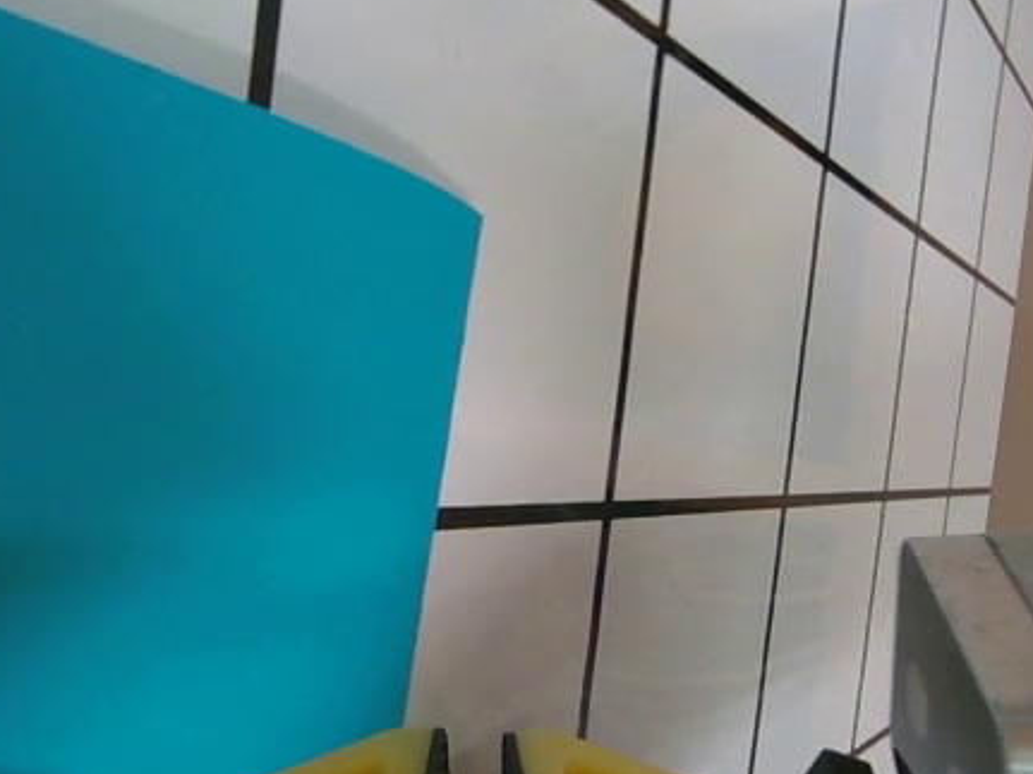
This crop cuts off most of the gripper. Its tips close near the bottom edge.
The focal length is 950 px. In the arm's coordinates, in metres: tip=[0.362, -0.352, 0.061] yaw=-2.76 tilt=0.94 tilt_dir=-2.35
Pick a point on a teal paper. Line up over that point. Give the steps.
Teal paper: at (113, 336)
Spot straight below the gripper: (180, 656)
Error right in the picture: about -0.008 m
Error up in the picture: about 0.042 m
Picture right, in the arm's axes = (cos(yaw), sin(yaw)) = (cos(-2.76), sin(-2.76)) = (-0.928, -0.372)
Picture up, in the arm's axes = (-sin(yaw), cos(yaw)) = (0.372, -0.928)
Move = error right * picture right + error up * picture up = -0.008 * (-0.928, -0.372) + 0.042 * (0.372, -0.928) = (0.023, -0.036) m
Goal = tip + move = (0.362, -0.352) + (0.023, -0.036) = (0.385, -0.388) m
Distance to move = sqrt(0.023^2 + (-0.036)^2) = 0.043 m
Lined up already (within 0.02 m)? 0.043 >= 0.02, so no
